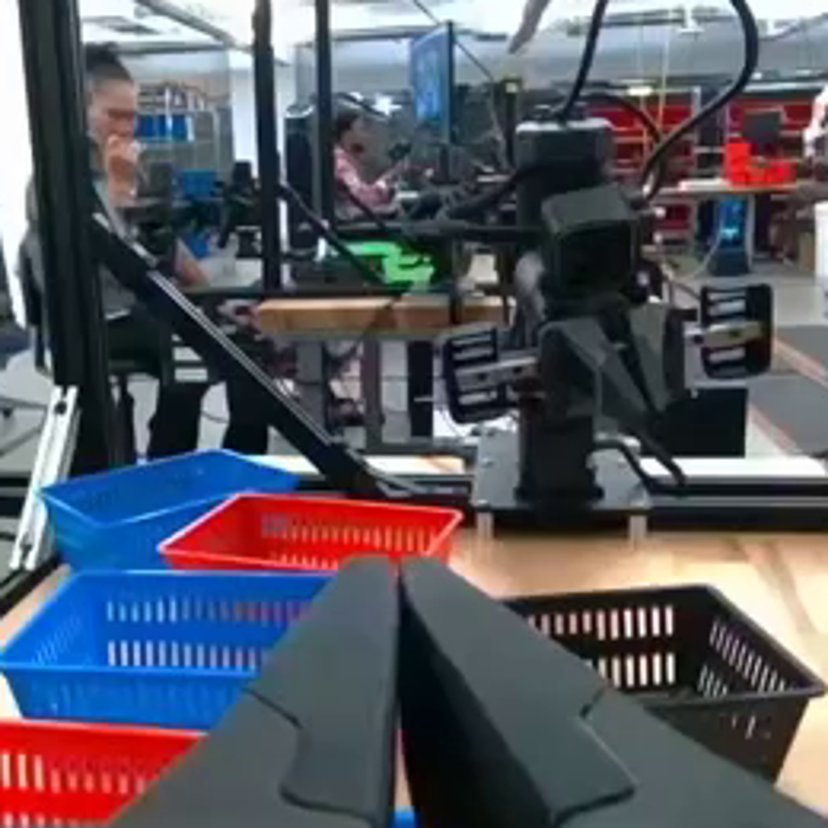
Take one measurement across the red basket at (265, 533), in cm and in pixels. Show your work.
True size ≈ 16.5 cm
Edge pixels: (179, 531), (453, 531)
Size in pixels = 453 - 179 = 274 px
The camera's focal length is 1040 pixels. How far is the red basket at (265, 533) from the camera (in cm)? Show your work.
Distance = focal length · true size / size in pixels = 1040 · 16.5 / 274 = 62.6 cm
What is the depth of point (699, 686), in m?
0.50
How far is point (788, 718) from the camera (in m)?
0.41
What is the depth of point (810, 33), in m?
4.21
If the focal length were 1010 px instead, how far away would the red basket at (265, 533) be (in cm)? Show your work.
Distance = focal length · true size / size in pixels = 1010 · 16.5 / 274 = 60.8 cm
